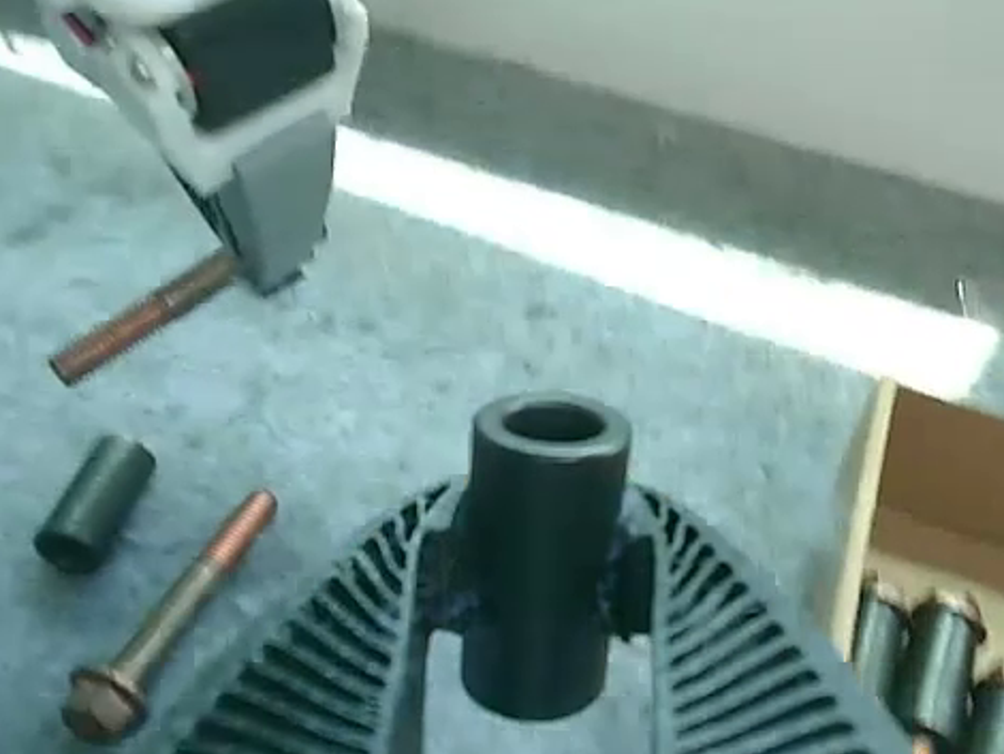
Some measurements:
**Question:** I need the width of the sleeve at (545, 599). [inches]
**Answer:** ~0.8 inches

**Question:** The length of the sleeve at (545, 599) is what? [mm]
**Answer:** ~40 millimeters

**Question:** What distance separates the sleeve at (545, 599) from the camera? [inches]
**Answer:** ~4.5 inches

